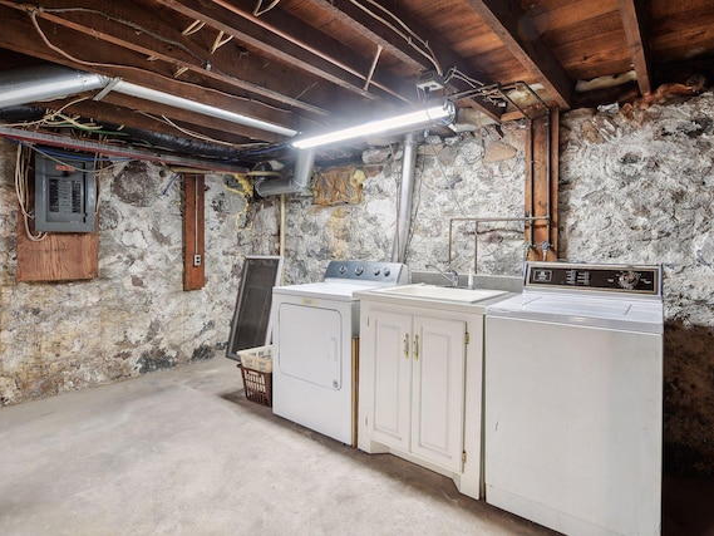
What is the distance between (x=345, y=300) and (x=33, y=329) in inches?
102

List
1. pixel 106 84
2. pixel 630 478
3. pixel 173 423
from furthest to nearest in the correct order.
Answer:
pixel 173 423, pixel 106 84, pixel 630 478

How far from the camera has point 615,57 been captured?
2.13 meters

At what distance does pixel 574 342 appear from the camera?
5.44 ft

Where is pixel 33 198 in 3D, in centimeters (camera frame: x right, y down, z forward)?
(-250, -53, 314)

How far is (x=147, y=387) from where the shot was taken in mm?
3473

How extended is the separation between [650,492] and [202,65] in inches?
106

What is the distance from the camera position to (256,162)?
420cm

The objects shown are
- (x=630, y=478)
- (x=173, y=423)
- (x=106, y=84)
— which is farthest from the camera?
(x=173, y=423)

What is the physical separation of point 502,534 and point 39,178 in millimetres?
3792

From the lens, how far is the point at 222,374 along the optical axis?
3.82 m

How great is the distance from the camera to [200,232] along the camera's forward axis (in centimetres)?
417

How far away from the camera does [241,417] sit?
9.42ft

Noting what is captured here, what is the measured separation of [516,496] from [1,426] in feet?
10.6

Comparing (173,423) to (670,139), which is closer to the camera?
(670,139)

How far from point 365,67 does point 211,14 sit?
2.93 feet

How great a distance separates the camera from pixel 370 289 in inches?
101

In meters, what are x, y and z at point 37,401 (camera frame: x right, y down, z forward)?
(-2.49, 1.04, 3.17)

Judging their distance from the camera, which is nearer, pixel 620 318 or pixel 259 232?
pixel 620 318

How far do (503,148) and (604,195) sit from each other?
723mm

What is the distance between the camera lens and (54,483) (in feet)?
6.78

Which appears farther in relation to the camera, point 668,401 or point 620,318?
point 668,401

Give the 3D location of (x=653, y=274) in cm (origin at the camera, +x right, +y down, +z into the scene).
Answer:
(153, 3, 206)
